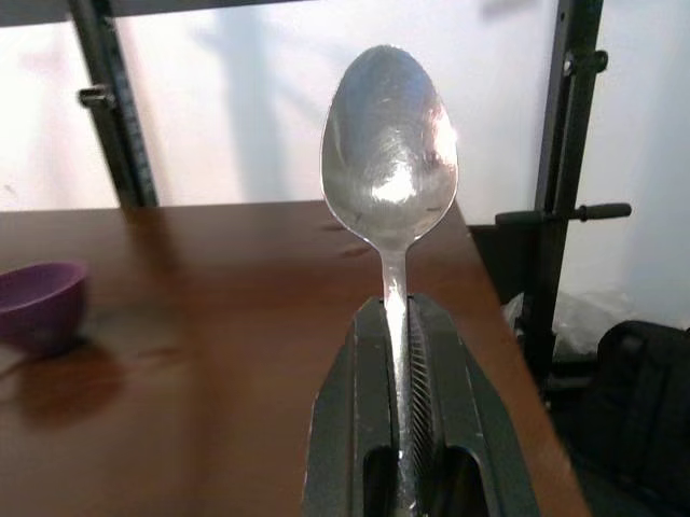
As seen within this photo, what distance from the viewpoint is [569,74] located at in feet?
2.299

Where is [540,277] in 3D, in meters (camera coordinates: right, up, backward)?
(0.390, -0.047, -0.867)

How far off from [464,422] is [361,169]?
7.3cm

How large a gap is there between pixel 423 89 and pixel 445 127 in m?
0.013

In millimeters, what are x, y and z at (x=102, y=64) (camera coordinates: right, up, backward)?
(-429, 338, -772)

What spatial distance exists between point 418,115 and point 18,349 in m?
0.384

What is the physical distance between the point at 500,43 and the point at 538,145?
22.5 cm

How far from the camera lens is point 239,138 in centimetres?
95.1

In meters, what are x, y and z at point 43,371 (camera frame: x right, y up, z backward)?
(-0.235, -0.092, -0.339)

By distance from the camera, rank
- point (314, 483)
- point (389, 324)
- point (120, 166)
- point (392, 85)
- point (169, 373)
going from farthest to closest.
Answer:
point (120, 166)
point (169, 373)
point (392, 85)
point (389, 324)
point (314, 483)

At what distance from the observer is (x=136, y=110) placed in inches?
34.24

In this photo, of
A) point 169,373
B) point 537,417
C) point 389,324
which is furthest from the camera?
point 169,373

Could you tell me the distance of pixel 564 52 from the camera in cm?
69.3

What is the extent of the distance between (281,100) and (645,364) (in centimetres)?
88.5

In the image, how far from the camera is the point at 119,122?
81.1 cm

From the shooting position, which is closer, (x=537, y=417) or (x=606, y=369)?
(x=537, y=417)

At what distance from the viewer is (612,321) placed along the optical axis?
1.052 m

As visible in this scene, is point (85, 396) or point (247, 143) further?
point (247, 143)

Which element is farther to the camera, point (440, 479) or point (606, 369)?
point (606, 369)

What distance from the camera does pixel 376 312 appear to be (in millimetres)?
101

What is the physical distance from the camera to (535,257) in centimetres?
87.2

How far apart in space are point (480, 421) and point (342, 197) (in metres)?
0.072

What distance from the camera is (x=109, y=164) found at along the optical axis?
832 mm
